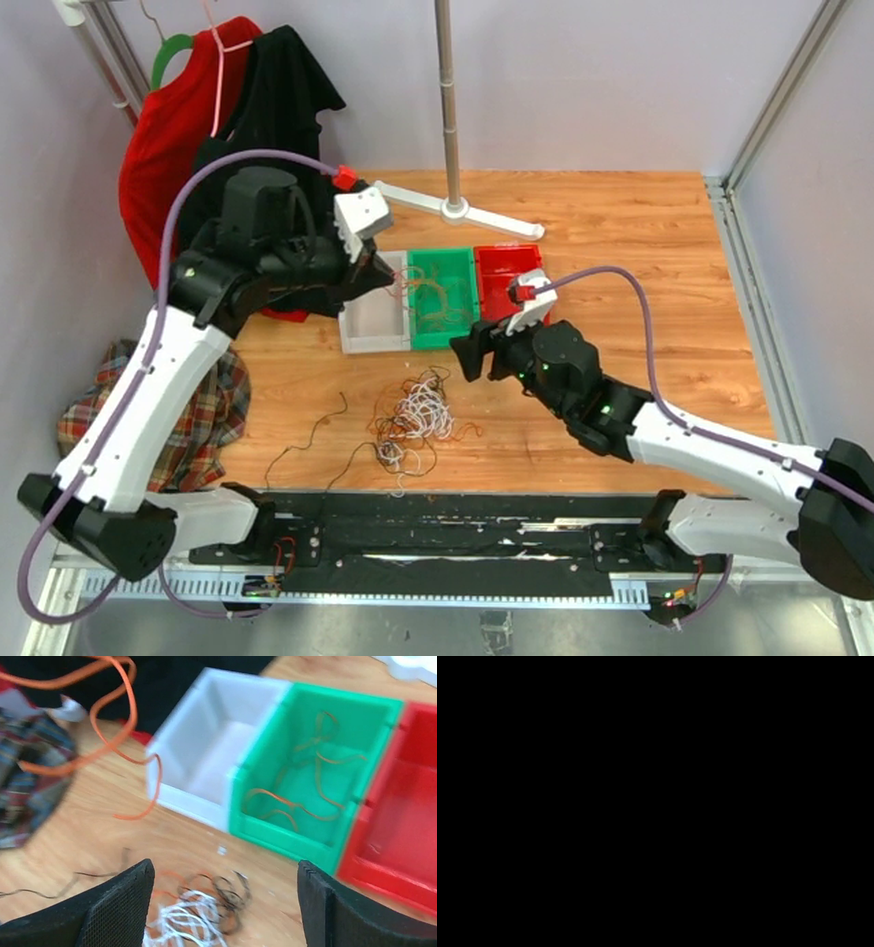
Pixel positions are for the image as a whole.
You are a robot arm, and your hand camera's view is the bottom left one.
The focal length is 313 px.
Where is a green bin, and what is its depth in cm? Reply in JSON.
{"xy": [283, 840], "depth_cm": 31.1}
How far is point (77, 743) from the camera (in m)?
0.53
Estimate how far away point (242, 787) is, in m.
0.31
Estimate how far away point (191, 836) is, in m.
0.39
